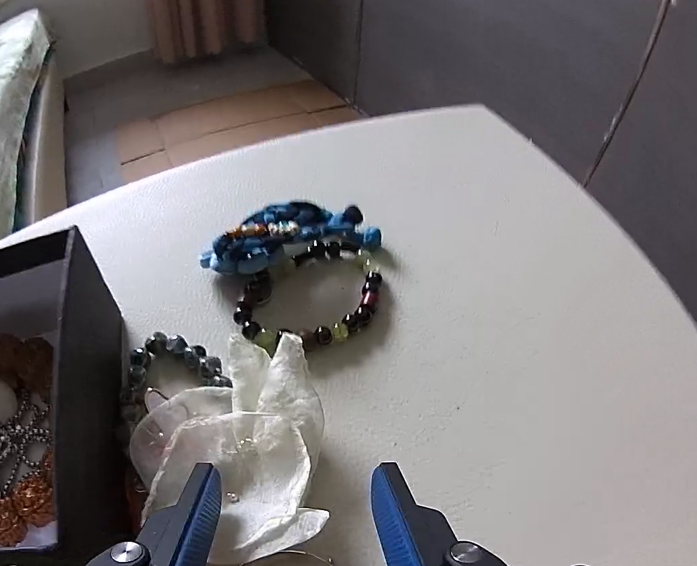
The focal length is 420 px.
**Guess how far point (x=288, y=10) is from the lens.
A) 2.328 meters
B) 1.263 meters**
B

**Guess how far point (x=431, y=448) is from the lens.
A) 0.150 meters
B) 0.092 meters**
A

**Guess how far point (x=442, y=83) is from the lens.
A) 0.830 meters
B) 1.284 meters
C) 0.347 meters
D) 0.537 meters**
A

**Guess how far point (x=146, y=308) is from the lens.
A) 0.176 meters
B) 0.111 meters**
A

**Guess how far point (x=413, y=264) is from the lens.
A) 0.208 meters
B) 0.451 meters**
A

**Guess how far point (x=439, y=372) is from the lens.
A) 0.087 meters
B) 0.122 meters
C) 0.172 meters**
C

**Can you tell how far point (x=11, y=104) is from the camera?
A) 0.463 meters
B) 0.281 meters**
A

